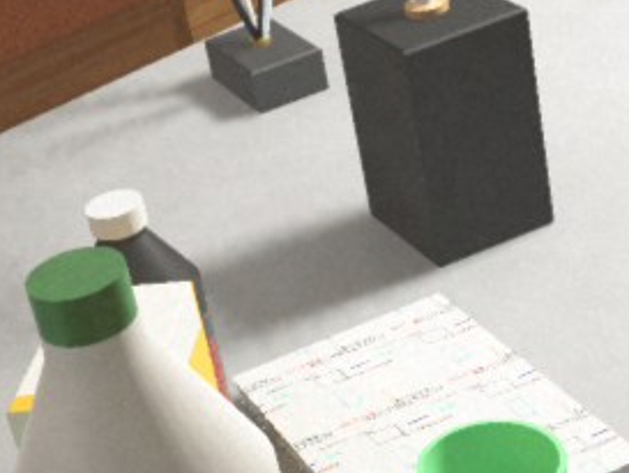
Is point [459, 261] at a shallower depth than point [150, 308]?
No

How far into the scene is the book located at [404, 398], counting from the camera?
Approx. 89.1 cm

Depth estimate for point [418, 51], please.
Approx. 96.3 cm

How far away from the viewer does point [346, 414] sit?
Approx. 88.7 cm

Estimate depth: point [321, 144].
Approx. 122.7 cm

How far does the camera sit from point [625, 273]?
Approx. 98.9 cm

